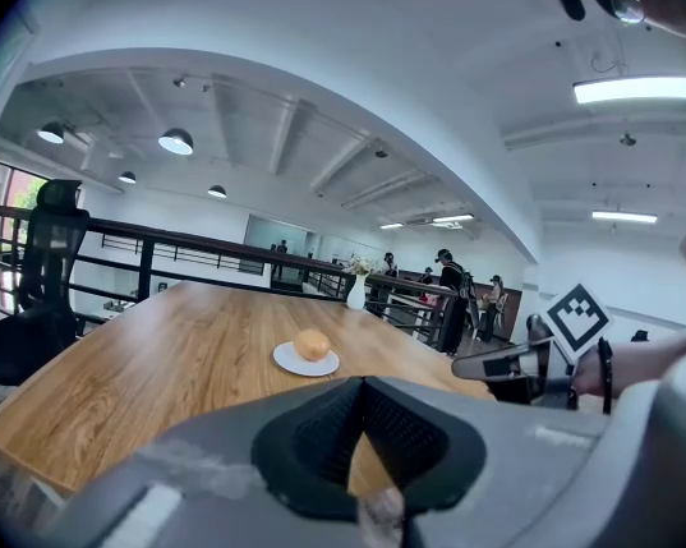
can in frame - no
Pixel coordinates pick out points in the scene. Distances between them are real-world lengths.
Euclidean the spot at (x=201, y=346)–the spot at (x=271, y=165) - 612 cm
viewer distance to the food - 41 cm
